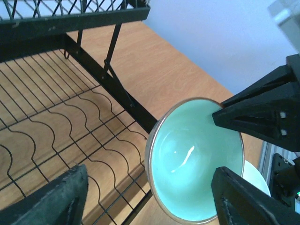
Q1. Would the hand remain short of the mint bowl at (194, 159) following a 2 in forward move along its axis?
A: No
B: Yes
A1. B

Q2. Looking at the image, how far left or right of the fingertips is the mint bowl at (194, 159)?
A: 2.0 in left
B: 2.0 in right
A2. B

